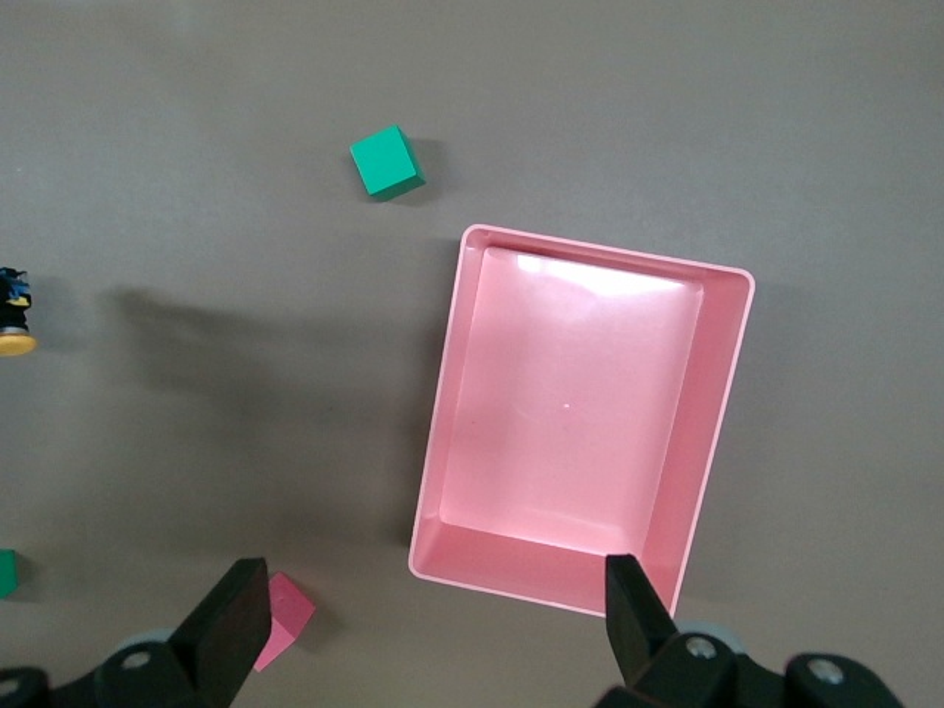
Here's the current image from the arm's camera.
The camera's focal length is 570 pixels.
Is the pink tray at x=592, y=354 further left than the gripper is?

no

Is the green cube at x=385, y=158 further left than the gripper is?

yes

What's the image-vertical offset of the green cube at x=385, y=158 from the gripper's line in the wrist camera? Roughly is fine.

up by 20cm

